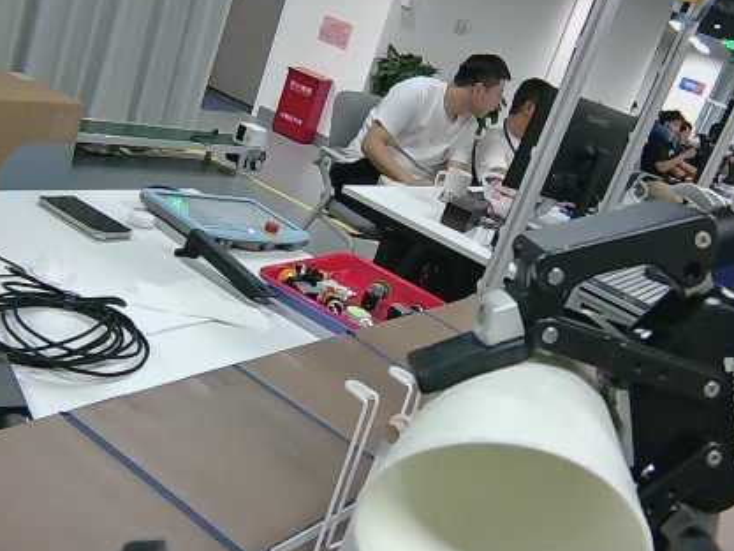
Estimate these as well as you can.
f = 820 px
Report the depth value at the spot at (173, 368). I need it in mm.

1044 mm

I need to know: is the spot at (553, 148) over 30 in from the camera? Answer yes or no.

yes

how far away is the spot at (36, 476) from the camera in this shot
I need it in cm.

65.5 cm

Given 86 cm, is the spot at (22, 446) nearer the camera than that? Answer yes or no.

yes

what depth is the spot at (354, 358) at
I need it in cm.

107.8 cm

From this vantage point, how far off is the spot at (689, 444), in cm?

27.2 cm

